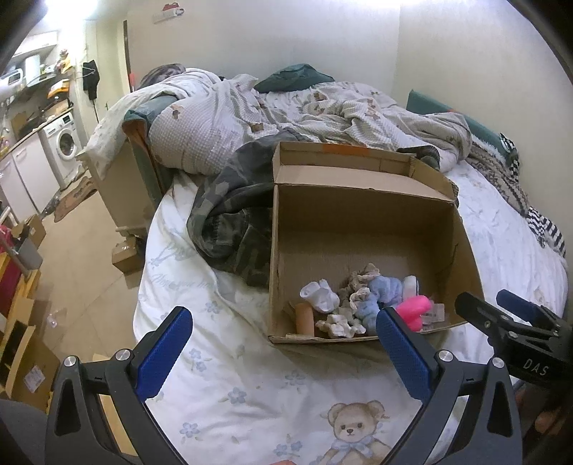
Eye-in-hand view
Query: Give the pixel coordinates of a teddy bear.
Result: (385, 291)
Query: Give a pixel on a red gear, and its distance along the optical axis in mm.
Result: This image doesn't seem to have a red gear in it.
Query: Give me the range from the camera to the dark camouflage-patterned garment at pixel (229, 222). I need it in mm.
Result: Approximately 339 mm
